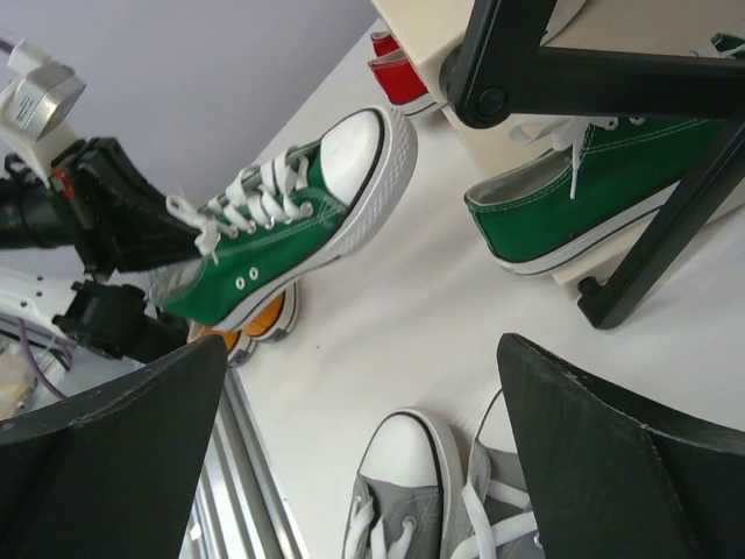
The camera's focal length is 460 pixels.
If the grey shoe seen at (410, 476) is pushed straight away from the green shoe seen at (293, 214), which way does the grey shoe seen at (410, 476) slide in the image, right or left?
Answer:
right
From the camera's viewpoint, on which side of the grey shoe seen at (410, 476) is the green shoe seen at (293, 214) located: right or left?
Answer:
left
